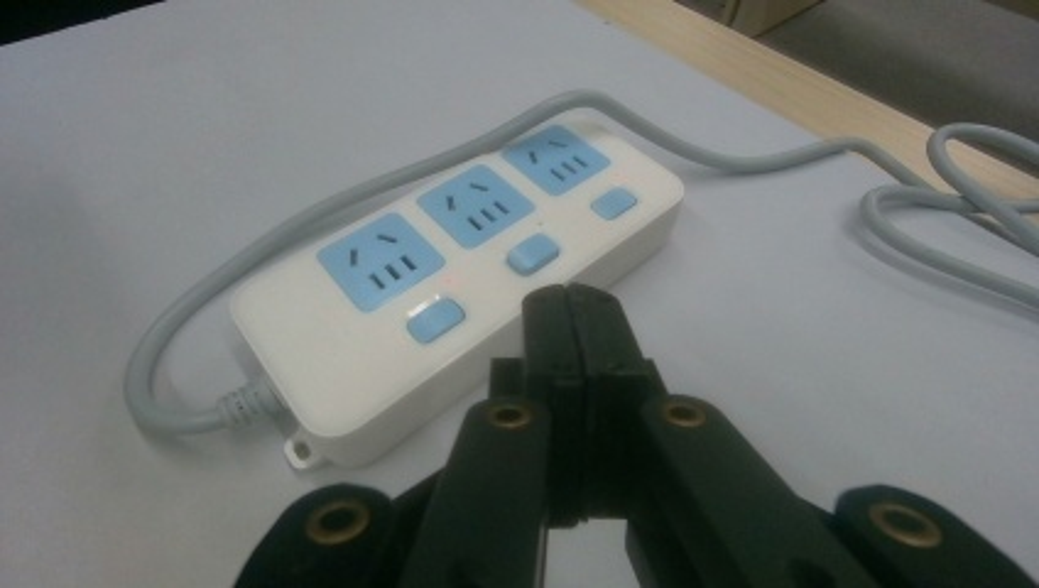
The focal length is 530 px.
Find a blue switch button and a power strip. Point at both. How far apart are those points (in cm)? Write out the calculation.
Blue switch button: pixel (442, 314), depth ≈ 17.4 cm
Power strip: pixel (376, 319), depth ≈ 17.2 cm
Difference across the image ≈ 2.1 cm
Depth difference = 17.4 − 17.2 = 0.2 cm
Distance = √(difference across the image² + depth difference²) = √(2.1² + 0.2²) = 2.1 cm
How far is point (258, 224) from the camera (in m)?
0.232
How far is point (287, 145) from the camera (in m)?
0.263
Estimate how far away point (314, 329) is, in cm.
16.9
